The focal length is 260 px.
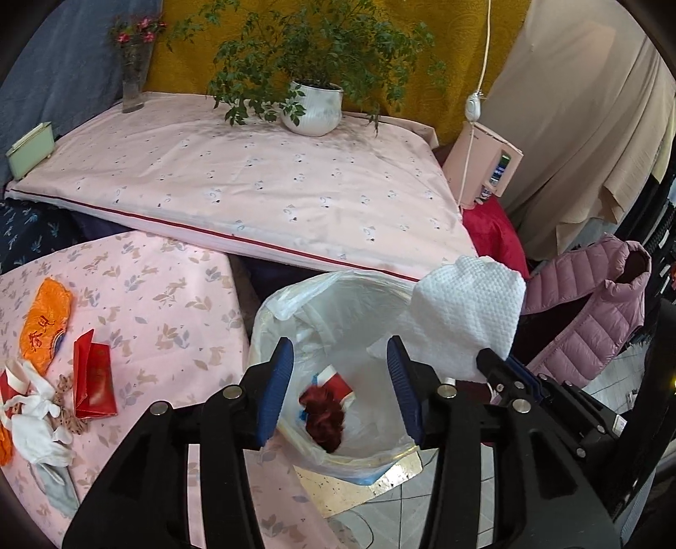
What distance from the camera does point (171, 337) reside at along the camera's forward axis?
25.2 cm

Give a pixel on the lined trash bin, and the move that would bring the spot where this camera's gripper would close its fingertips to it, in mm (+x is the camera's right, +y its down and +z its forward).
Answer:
(270, 321), offset (-79, 20, 159)

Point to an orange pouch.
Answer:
[44, 316]

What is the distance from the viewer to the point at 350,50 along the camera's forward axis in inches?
16.68

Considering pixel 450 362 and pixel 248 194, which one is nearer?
pixel 450 362

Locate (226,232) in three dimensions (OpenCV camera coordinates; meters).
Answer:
(-0.156, -0.058, 0.335)

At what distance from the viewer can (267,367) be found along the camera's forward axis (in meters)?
0.10

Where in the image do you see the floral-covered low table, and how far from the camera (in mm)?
[169, 312], 270 mm

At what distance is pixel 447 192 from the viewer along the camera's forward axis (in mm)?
567

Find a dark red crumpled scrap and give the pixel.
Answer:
[323, 416]

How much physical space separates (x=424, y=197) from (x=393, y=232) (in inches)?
7.60

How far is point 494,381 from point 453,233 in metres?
0.39

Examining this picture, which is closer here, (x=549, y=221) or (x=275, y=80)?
(x=275, y=80)

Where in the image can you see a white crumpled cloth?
[31,426]

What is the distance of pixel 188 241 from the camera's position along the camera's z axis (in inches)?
13.35

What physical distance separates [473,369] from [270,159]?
0.51 metres

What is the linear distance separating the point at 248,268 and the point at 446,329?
0.29 meters

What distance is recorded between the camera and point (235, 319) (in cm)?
29.6

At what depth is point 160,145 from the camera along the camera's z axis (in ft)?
1.47

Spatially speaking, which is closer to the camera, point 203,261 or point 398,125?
point 203,261

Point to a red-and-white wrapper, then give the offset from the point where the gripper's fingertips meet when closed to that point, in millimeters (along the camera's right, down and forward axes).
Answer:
[336,378], offset (-5, 165, 342)

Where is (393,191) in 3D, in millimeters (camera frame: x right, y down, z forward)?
(113, -172, 517)

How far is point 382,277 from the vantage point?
35.5cm
